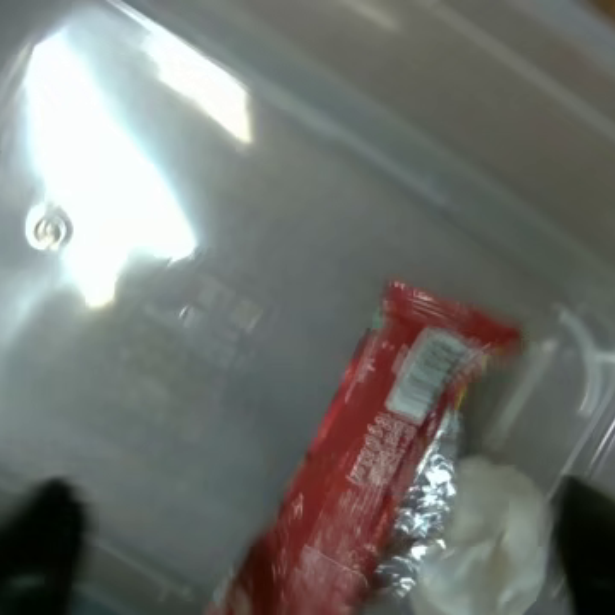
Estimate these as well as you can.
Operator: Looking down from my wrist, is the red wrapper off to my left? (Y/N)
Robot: N
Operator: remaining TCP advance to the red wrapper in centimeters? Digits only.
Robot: 9.0
